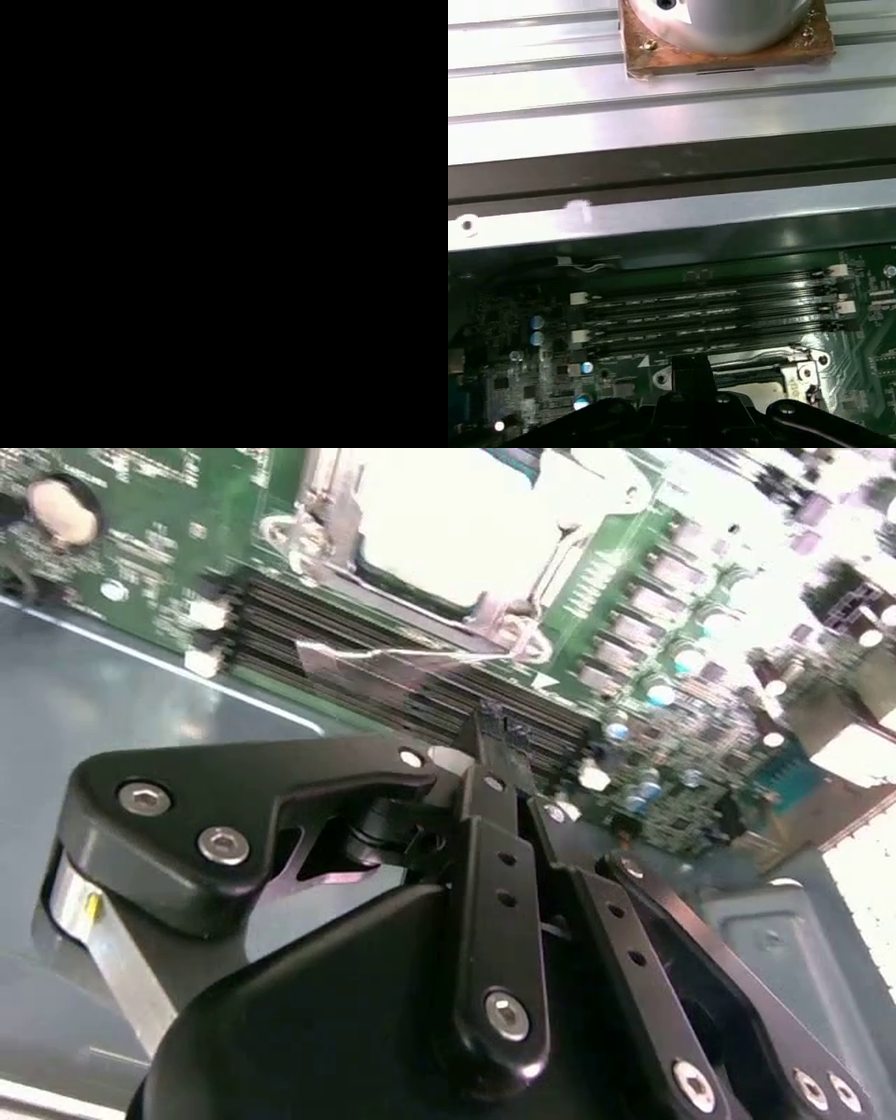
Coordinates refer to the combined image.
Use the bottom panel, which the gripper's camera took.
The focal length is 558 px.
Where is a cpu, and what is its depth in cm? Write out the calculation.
Position in the image: (427, 512)
Endpoints: (361, 527), (554, 527)
Size in the image = 554 - 361 = 193 px
Real size ≈ 5.7 cm
Depth = focal length * real size / size in the image = 558 * 5.7 / 193 = 16.5 cm
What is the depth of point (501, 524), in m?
0.161
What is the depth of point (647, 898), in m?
0.109
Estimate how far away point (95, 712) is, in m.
0.185
